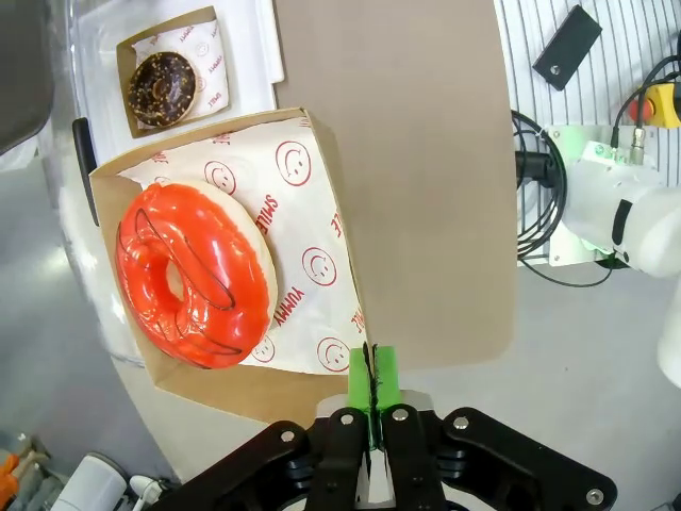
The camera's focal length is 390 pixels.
(1) How far is the red donut at pixel (193, 275) from me, looking through this camera? Use a full sentence.
Solution: Relative to the camera, the red donut at pixel (193, 275) sits at a depth of 5.6 inches.
(2) How far is the red donut at pixel (193, 275) located from pixel (19, 182)? Use a full sentence.
Solution: Going straight from the red donut at pixel (193, 275) to pixel (19, 182) covers 83.3 inches.
(3) Can you tell how far pixel (594, 350) is from the camera? Use a full sentence.
Solution: Looking through the camera, pixel (594, 350) is about 46.0 inches away.
